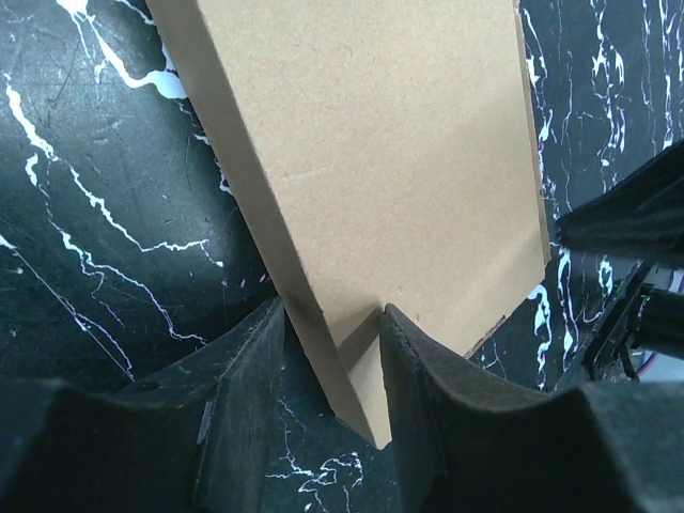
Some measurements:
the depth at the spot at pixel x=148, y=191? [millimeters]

approximately 126 mm

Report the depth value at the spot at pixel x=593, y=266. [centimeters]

approximately 34.4 cm

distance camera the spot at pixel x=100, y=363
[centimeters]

approximately 12.5 cm

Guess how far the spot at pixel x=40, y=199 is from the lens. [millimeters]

approximately 110 mm

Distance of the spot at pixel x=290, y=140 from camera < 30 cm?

yes

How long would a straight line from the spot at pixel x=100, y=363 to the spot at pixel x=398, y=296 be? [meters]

approximately 0.098 m

